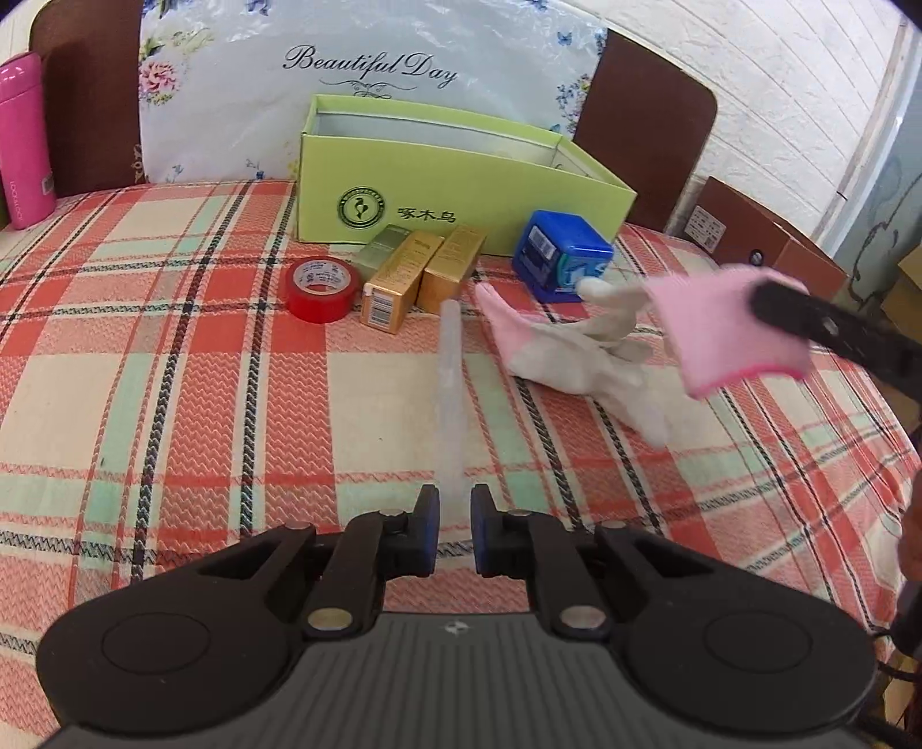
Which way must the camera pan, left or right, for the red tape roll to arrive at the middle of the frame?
Left.
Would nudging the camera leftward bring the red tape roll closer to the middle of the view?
Yes.
